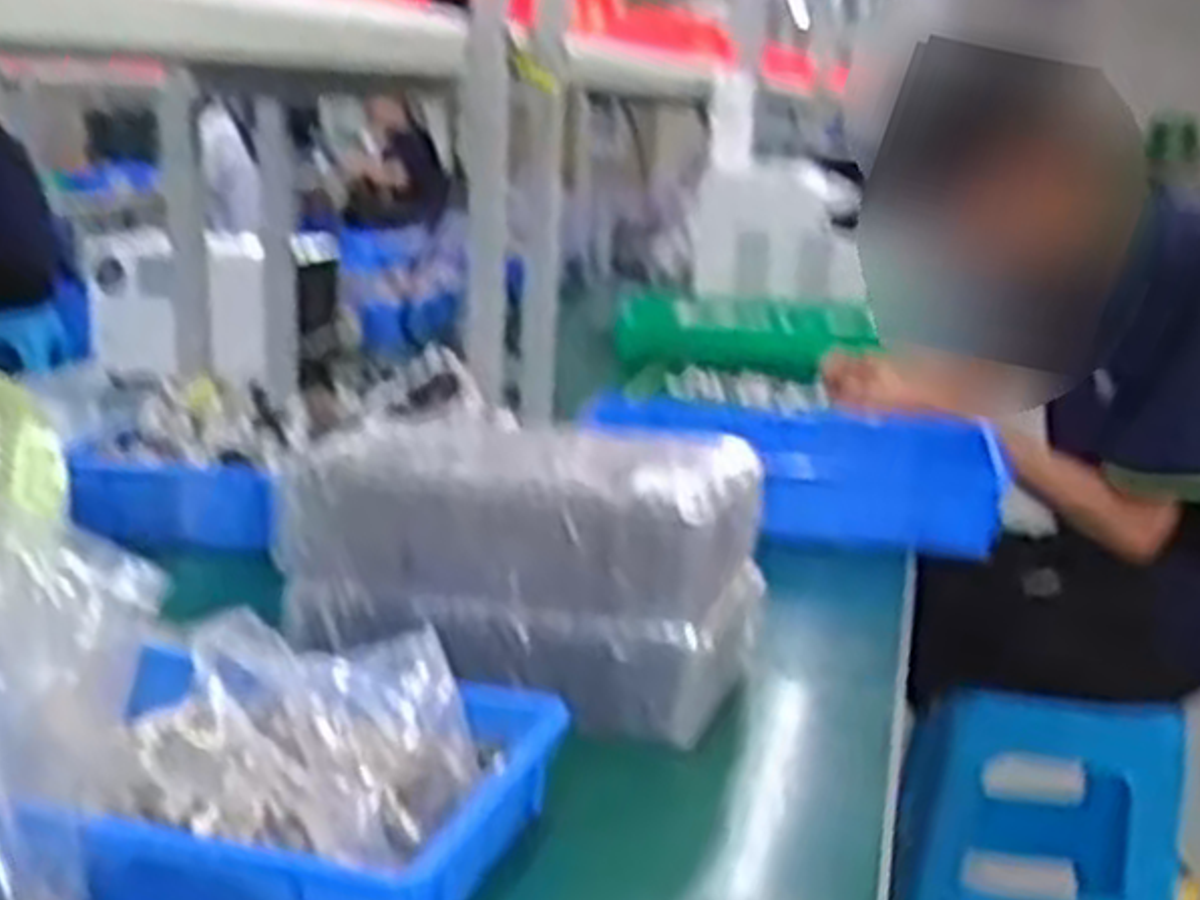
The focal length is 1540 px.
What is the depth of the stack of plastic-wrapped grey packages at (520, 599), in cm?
108.8
